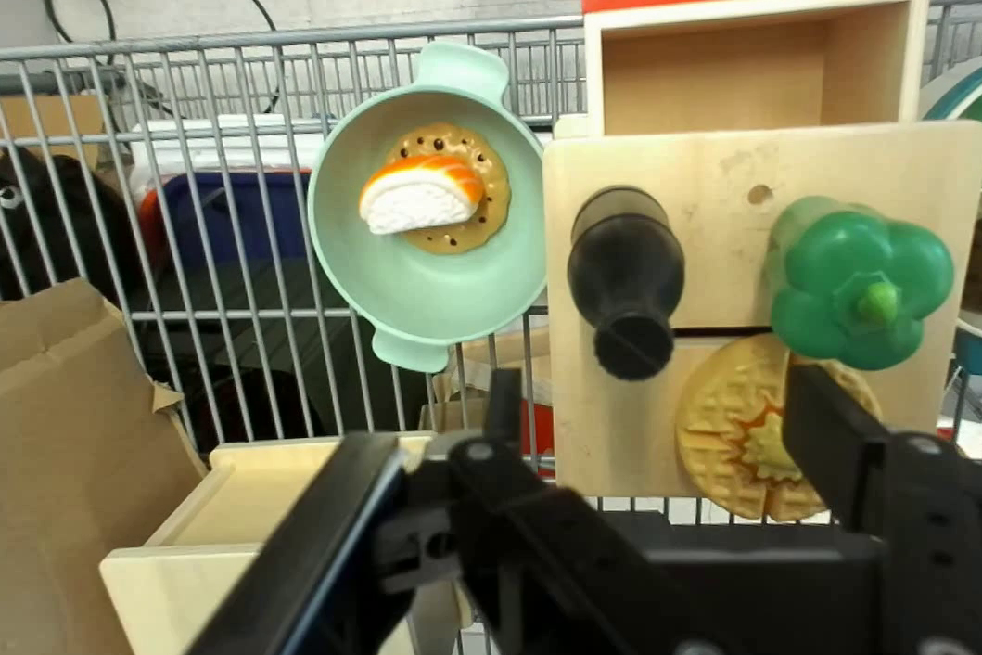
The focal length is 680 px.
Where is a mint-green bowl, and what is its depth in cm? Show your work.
Position in the image: (347, 176)
Edges: (370, 98), (512, 320)
Apparent span = sqrt((512 - 370)^2 + (320 - 98)^2) = 264 px
True span: about 11.8 cm
Distance = focal length * true span / apparent span = 680 * 11.8 / 264 = 30.4 cm
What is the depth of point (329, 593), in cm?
8.6
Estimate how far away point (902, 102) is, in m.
0.234
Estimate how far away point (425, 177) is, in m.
0.307
